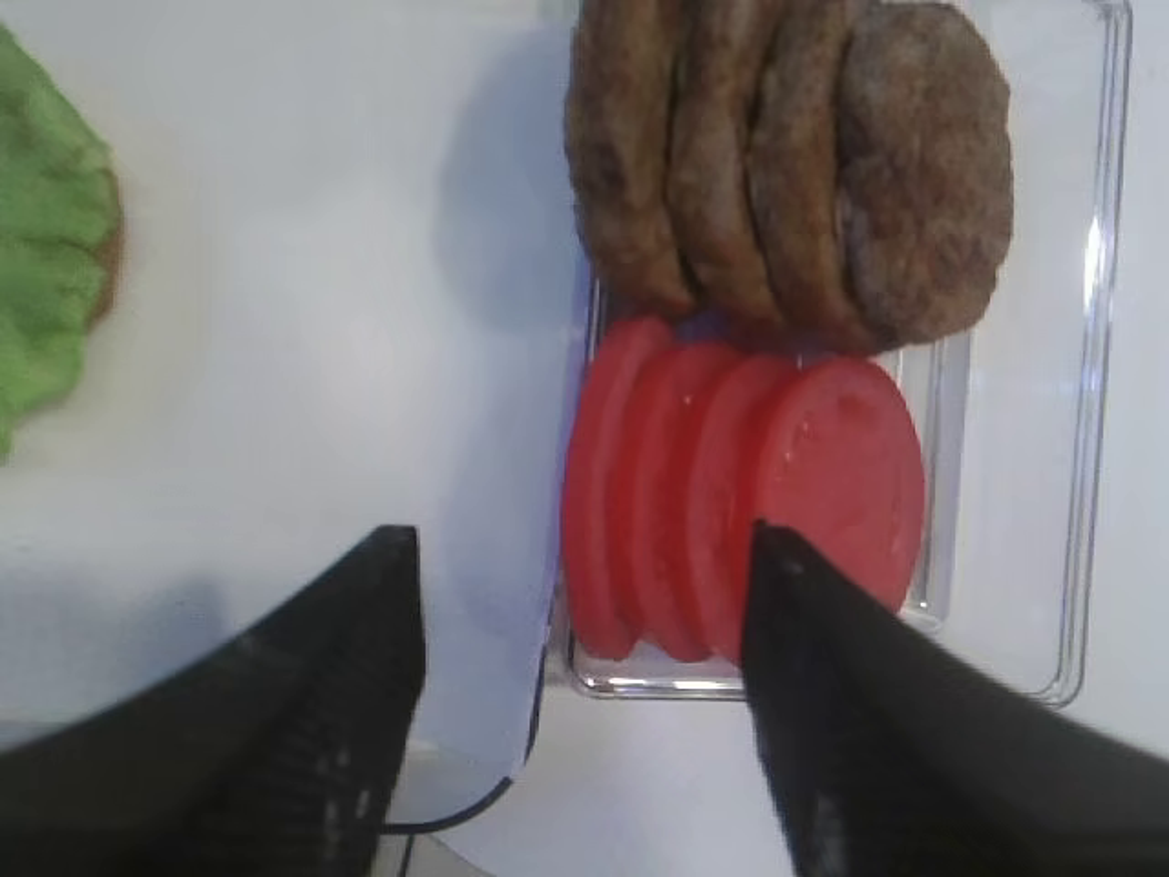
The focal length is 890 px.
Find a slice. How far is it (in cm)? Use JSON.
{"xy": [634, 342], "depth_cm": 20.3}
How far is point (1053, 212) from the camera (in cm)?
28.5
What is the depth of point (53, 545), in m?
0.23
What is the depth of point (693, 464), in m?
0.21
